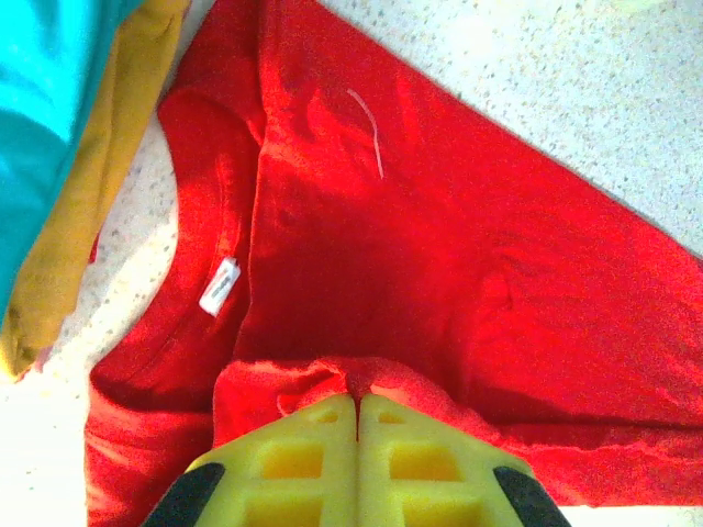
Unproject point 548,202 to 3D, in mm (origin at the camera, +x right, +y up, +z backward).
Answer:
(139, 43, -301)

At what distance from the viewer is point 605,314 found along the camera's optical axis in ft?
1.114

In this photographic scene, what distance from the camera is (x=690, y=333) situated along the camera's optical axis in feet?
1.270

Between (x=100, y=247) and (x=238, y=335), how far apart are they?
0.078 meters

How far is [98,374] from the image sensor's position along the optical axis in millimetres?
201

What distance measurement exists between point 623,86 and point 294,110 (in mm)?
266

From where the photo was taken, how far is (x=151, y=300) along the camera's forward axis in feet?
0.699

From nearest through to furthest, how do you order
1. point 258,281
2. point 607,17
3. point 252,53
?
point 252,53
point 258,281
point 607,17

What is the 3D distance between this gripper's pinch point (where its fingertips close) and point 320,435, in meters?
0.022

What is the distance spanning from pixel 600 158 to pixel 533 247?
0.308ft

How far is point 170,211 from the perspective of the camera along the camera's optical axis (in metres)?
0.211

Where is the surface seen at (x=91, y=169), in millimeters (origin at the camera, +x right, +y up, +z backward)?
(-99, 35, -161)

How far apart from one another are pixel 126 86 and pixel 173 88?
31 millimetres

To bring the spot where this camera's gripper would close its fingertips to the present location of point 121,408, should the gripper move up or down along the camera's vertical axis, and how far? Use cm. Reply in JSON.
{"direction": "down", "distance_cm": 3.6}

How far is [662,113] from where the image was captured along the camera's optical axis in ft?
1.122

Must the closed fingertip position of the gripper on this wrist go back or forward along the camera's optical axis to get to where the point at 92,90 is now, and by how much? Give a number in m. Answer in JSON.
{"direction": "forward", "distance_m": 0.043}

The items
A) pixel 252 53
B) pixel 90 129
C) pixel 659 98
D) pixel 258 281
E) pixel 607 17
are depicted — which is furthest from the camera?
pixel 659 98

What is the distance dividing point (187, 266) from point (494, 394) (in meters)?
0.229

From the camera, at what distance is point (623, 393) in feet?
1.196

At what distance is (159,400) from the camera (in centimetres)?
21.4

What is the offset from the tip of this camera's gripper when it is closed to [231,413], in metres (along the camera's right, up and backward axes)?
(-0.058, -0.037, -0.109)

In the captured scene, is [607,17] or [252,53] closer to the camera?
[252,53]

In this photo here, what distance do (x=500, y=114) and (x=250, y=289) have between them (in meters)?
0.196

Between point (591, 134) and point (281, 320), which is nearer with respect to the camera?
point (281, 320)

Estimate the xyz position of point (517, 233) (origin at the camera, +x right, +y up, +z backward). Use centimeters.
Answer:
(11.4, 2.0, -29.3)

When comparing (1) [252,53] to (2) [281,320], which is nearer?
(1) [252,53]

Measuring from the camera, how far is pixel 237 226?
0.714ft
